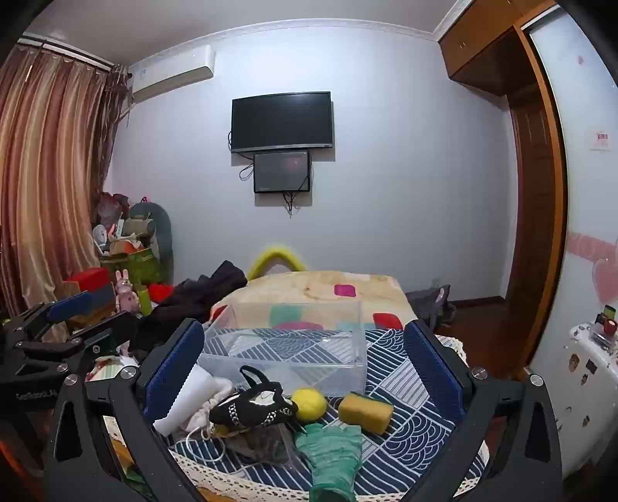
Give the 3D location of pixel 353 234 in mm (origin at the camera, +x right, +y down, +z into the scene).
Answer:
(373, -163, 1725)

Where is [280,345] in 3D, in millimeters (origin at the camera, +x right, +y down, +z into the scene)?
(-40, 166, 428)

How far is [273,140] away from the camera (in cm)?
152.9

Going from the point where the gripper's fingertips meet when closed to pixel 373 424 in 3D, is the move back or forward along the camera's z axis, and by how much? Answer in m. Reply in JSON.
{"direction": "forward", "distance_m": 0.096}

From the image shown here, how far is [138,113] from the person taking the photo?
5.125 ft

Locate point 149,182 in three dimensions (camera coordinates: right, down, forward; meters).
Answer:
(-1.343, -0.652, 1.713)

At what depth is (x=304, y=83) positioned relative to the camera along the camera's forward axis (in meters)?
1.465

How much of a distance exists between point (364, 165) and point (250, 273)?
1182mm

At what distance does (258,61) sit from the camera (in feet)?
4.682

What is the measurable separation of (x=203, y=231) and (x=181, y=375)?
1.872 m

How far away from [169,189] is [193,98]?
80.8 centimetres

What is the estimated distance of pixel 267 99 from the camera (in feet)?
4.764

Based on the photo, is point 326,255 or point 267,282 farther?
point 326,255

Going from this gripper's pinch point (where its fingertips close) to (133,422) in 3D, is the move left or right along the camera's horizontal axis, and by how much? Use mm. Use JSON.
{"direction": "left", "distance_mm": 50}

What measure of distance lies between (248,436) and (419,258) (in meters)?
1.833

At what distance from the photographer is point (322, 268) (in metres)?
1.801

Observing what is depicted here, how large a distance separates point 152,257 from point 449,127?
102.29 inches

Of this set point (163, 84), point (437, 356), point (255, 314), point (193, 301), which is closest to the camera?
point (437, 356)

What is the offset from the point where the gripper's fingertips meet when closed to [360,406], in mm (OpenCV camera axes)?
(69, 143, 112)

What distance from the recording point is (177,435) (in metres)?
0.222

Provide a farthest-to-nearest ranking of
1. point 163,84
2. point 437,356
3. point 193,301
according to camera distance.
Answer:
point 163,84
point 193,301
point 437,356

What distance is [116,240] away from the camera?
1352mm

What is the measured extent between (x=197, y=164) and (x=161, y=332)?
4.530 ft

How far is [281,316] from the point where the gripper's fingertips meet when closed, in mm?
328

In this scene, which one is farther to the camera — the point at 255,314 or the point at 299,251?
the point at 299,251

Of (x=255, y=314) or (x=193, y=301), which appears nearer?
(x=255, y=314)

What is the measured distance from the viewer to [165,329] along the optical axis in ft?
2.582
